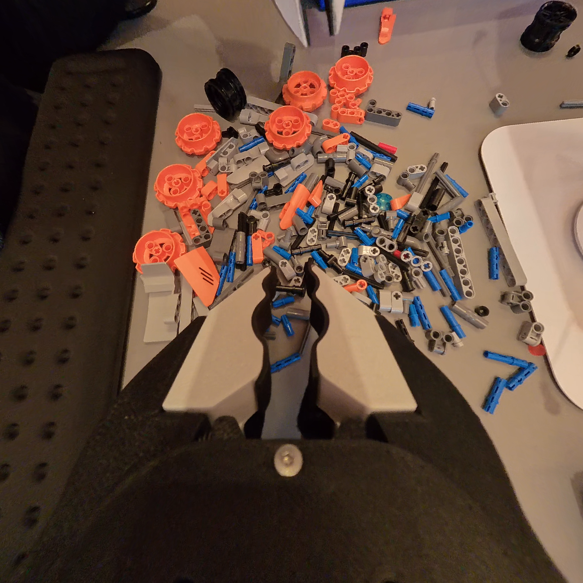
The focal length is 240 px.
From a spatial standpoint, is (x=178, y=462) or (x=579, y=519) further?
(x=579, y=519)

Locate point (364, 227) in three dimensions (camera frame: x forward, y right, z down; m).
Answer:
(0.184, 0.055, -0.048)

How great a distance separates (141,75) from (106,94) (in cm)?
3.6

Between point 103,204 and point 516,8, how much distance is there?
43.4 centimetres

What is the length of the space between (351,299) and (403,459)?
0.202 ft

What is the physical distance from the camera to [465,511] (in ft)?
0.141

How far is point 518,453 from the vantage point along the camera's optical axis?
0.494ft

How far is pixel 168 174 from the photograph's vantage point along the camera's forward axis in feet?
0.671

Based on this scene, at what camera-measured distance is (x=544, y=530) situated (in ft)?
0.460

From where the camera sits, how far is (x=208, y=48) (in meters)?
0.252

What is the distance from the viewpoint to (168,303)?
0.174 meters

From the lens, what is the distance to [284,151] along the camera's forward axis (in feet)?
0.695

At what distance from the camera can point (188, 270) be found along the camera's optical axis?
0.170 m

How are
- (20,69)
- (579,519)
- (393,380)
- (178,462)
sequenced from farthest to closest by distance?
(20,69)
(579,519)
(393,380)
(178,462)

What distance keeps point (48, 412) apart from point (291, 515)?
188 millimetres

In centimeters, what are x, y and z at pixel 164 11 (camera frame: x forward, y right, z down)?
(27.0, -14.0, -30.9)
